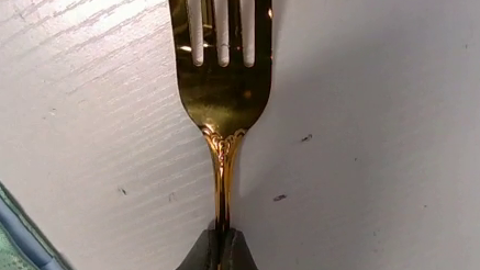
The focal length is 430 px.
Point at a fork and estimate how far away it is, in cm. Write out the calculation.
Position in the image: (223, 97)
Edge pixels: (177, 84), (271, 78)
Span in pixels = √((271 - 177)² + (84 - 78)²) = 94 px
Physical span ≈ 2.6 cm
Distance = focal length · physical span / span in pixels = 430 · 2.6 / 94 = 11.9 cm
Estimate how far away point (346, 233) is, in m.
0.145
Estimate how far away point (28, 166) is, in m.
0.138
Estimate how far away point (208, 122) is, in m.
0.125
